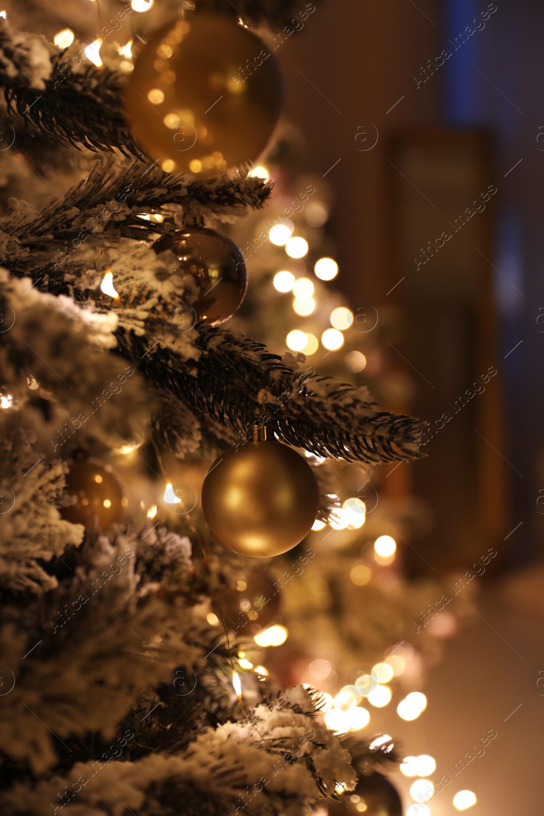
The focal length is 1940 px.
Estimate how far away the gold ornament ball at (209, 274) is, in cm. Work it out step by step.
Edges: (183, 228), (234, 313)
Actual span ≈ 5.5 cm
Span in the image = √((234 - 183)² + (313 - 228)²) = 99 px
Distance = focal length · actual span / span in the image = 1940 · 5.5 / 99 = 107.8 cm
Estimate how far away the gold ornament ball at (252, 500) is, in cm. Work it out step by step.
Edges: (296, 451), (225, 545)
Actual span ≈ 6.2 cm
Span in the image = √((296 - 225)² + (545 - 451)²) = 118 px
Distance = focal length · actual span / span in the image = 1940 · 6.2 / 118 = 101.9 cm
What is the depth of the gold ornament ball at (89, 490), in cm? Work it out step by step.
Edges: (90, 458), (90, 530)
Actual span ≈ 4.2 cm
Span in the image = 530 - 458 = 72 px
Distance = focal length · actual span / span in the image = 1940 · 4.2 / 72 = 113.2 cm
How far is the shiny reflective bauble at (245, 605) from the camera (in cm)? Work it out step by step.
Edges: (222, 621), (277, 585)
Actual span ≈ 4.0 cm
Span in the image = √((277 - 222)² + (621 - 585)²) = 66 px
Distance = focal length · actual span / span in the image = 1940 · 4.0 / 66 = 117.6 cm
